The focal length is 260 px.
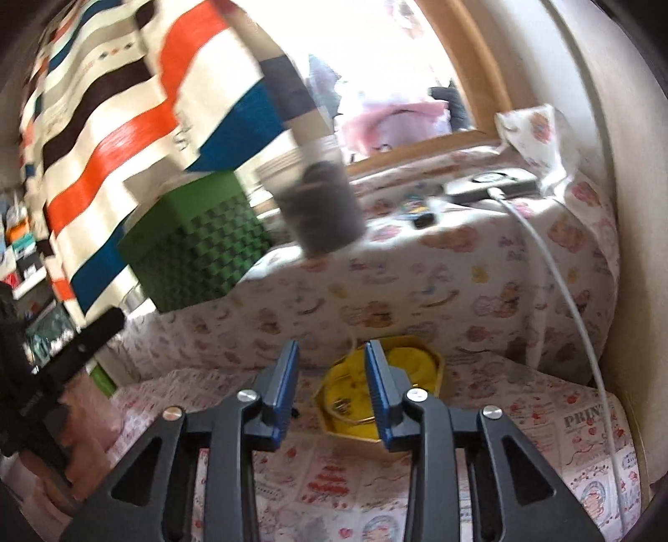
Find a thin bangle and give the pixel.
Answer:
[355,417]

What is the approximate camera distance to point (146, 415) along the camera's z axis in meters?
0.34

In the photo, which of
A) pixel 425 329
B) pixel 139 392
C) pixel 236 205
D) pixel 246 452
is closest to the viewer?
pixel 246 452

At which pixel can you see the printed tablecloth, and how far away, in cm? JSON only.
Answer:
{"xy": [522, 421], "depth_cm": 15.2}

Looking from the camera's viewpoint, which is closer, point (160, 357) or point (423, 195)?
point (423, 195)

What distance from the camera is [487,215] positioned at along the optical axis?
0.573 feet

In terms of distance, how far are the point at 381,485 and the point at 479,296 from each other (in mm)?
184

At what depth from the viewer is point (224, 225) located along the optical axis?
0.934ft

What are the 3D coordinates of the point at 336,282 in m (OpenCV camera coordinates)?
(0.004, 0.001, 0.240)

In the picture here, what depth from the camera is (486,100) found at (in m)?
0.23

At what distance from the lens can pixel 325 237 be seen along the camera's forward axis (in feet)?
0.80

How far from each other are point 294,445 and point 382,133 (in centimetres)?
42.4

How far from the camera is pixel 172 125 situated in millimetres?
317

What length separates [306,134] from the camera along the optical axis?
0.683ft

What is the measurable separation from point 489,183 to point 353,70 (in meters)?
0.28

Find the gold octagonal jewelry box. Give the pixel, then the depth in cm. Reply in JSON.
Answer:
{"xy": [357, 394], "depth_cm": 24.1}

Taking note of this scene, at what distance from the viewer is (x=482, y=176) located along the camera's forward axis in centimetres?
21.5

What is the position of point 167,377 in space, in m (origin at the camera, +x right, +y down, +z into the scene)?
(-0.366, 0.212, 0.452)

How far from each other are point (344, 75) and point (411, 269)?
0.33m

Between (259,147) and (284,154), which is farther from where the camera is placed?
(259,147)
